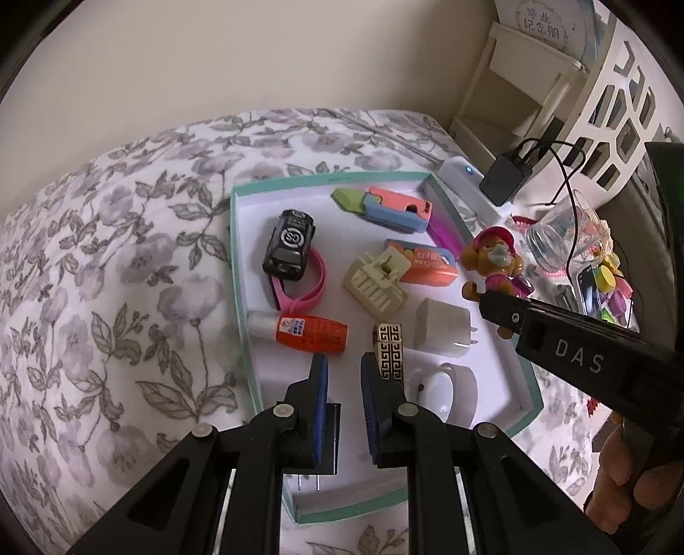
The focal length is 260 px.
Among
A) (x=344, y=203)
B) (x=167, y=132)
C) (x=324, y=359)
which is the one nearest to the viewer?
(x=324, y=359)

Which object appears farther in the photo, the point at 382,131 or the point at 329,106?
the point at 329,106

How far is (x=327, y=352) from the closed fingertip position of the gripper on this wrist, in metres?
0.06

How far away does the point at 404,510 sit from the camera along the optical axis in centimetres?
15.0

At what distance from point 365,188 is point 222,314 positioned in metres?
0.20

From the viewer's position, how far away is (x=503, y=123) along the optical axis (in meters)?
0.48

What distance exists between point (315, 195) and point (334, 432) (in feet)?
0.75

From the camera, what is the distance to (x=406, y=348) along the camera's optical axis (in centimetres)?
21.1

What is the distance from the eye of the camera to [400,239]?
262 millimetres

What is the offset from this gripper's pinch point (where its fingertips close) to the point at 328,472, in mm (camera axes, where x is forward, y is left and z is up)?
(9, 8, -80)

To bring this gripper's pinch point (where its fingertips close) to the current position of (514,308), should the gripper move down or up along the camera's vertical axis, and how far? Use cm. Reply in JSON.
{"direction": "up", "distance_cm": 2.7}

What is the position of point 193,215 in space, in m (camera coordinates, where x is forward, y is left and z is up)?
(0.245, 0.160, 0.085)

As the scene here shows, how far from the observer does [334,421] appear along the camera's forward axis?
15.3 cm

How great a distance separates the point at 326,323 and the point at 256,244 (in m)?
0.11

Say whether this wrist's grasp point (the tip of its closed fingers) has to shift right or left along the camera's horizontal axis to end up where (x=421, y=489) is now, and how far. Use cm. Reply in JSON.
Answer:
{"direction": "right", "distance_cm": 1.9}

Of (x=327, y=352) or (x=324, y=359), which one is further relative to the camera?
(x=327, y=352)

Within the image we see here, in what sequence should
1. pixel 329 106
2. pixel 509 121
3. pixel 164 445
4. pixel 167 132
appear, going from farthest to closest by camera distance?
pixel 509 121 > pixel 329 106 > pixel 167 132 > pixel 164 445

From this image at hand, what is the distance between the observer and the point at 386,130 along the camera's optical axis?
371 mm

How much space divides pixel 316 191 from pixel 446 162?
19.0 centimetres

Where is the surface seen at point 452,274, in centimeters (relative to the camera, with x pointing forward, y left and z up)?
(22.7, -10.3, 1.7)

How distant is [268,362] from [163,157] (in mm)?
338

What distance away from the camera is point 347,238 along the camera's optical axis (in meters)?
0.25

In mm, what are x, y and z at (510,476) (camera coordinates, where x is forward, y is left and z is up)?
(47, -46, -49)

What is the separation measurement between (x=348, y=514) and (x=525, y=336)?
151 millimetres

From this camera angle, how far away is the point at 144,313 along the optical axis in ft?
0.63

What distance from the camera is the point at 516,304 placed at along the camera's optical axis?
0.12 m

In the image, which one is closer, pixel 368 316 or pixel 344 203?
pixel 368 316
